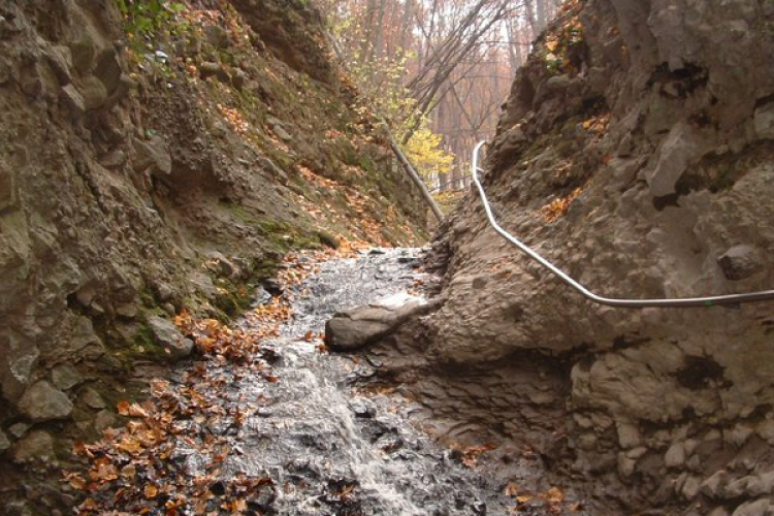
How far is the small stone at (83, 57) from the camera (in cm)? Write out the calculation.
Opposite edges: (82, 38), (82, 73)
Real size ~ 32.9 cm
Size in the image = 73 - 38 = 35 px
Focal length ~ 570 px
Depth = focal length * real size / size in the image = 570 * 32.9 / 35 = 535.8 cm
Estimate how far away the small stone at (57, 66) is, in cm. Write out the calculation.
Opposite edges: (50, 47), (68, 83)
Real size ~ 34.7 cm
Size in the image = sqrt((68 - 50)**2 + (83 - 47)**2) = 40 px
Depth = focal length * real size / size in the image = 570 * 34.7 / 40 = 494.5 cm
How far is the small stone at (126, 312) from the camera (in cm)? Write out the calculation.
Opposite edges: (115, 311), (138, 311)
Real size ~ 21.0 cm
Size in the image = 138 - 115 = 23 px
Depth = focal length * real size / size in the image = 570 * 21.0 / 23 = 520.4 cm
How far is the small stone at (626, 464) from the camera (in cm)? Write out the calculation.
Opposite edges: (624, 453), (624, 476)
Real size ~ 17.6 cm
Size in the image = 476 - 453 = 23 px
Depth = focal length * real size / size in the image = 570 * 17.6 / 23 = 436.2 cm
